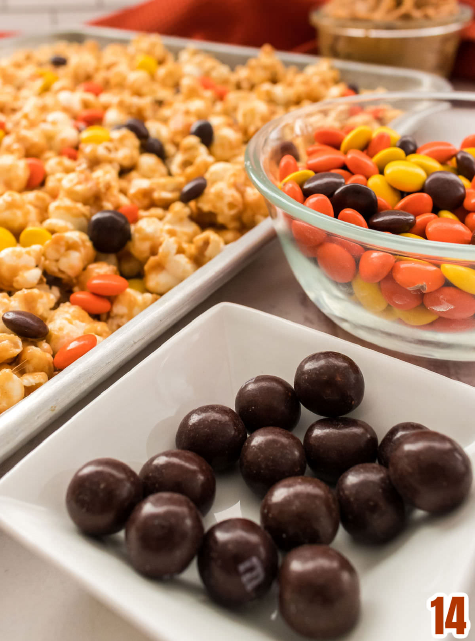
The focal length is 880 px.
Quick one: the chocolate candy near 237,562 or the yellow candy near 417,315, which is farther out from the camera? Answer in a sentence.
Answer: The yellow candy is farther.
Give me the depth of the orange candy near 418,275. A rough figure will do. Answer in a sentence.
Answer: The camera is 21 cm from the orange candy near 418,275.
